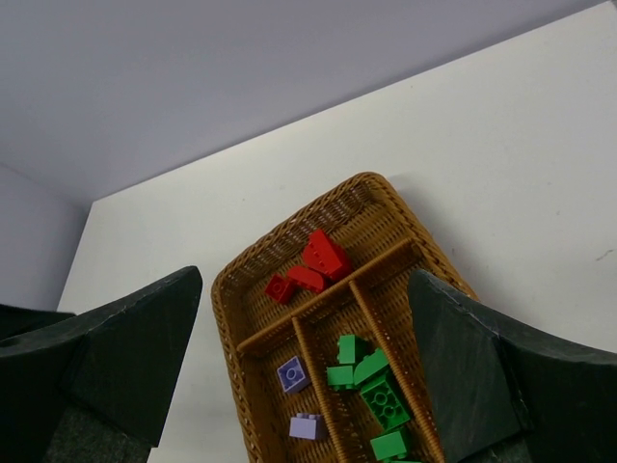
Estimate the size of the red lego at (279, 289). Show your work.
True size ≈ 3.2 cm
Opposite edges: (274, 298), (286, 278)
Size in the image = √((286 − 274)² + (298 − 278)²) = 23 px
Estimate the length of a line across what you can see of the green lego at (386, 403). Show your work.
True size ≈ 5.3 cm
Opposite edges: (373, 379), (398, 426)
Size in the image = √((398 − 373)² + (426 − 379)²) = 53 px
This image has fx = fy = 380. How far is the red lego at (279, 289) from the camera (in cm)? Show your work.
Distance = focal length × true size / size in the image = 380 × 3.2 / 23 = 52.9 cm
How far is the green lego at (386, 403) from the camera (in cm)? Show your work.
Distance = focal length × true size / size in the image = 380 × 5.3 / 53 = 38.0 cm
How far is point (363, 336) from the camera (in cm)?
46.3
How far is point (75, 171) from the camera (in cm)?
85.1
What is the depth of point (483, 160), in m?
0.495
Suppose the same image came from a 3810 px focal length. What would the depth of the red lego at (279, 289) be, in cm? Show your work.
Distance = focal length × true size / size in the image = 3810 × 3.2 / 23 = 530.1 cm
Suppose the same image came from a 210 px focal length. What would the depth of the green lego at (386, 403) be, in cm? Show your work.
Distance = focal length × true size / size in the image = 210 × 5.3 / 53 = 21.0 cm
